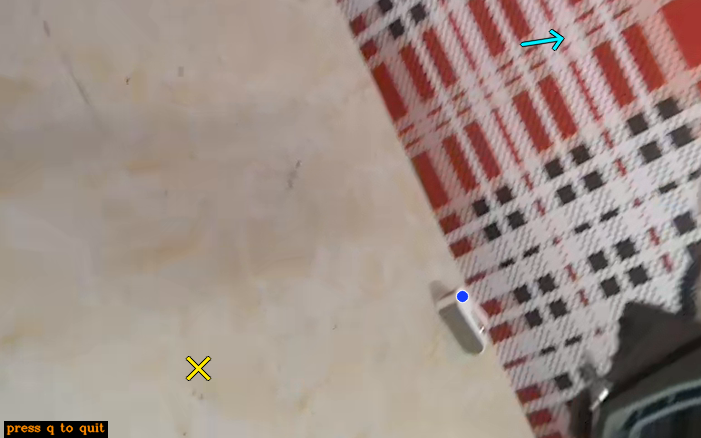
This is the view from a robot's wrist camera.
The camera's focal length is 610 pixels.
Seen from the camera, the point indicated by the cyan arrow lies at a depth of 24.7in.
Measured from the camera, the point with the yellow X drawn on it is 15.4in away.
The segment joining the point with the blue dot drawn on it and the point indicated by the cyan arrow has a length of 11.0in.
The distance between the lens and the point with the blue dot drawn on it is 23.7in.
